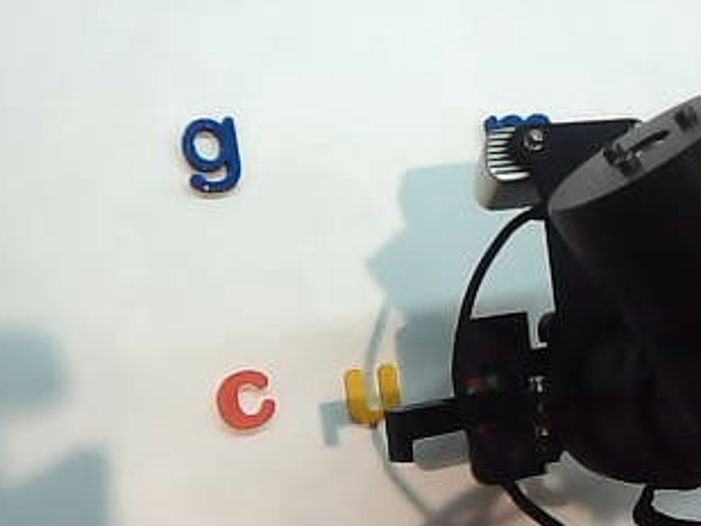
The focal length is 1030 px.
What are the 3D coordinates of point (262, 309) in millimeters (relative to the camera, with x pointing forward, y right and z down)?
(441, -37, 20)

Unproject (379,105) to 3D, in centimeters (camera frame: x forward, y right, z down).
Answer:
(47.3, 1.4, -7.3)

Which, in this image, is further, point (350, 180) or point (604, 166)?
point (350, 180)

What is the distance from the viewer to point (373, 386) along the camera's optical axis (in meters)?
0.445

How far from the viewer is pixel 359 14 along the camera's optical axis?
0.480 meters

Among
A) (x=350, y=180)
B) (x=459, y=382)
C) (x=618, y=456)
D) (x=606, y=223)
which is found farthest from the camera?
(x=350, y=180)

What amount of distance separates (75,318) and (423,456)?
148 mm

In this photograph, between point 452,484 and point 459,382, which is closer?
point 459,382

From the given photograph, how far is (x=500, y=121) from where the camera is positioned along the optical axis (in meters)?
0.484

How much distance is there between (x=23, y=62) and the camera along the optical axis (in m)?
0.440

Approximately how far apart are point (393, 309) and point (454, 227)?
4.9 cm

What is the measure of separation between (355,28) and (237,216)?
107 millimetres

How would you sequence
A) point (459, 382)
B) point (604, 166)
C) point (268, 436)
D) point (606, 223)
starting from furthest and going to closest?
point (268, 436), point (459, 382), point (604, 166), point (606, 223)

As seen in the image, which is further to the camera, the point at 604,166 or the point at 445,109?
the point at 445,109

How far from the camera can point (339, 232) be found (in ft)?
1.495

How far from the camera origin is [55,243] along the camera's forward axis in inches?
16.82

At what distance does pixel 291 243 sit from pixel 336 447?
8.9 centimetres

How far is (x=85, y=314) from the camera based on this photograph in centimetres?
42.4

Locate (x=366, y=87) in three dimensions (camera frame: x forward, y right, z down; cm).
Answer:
(47.3, 0.7, -8.1)

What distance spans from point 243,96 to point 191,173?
0.140ft

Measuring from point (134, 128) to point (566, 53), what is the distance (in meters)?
0.211

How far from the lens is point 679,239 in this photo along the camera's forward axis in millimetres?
237

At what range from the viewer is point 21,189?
1.406 ft
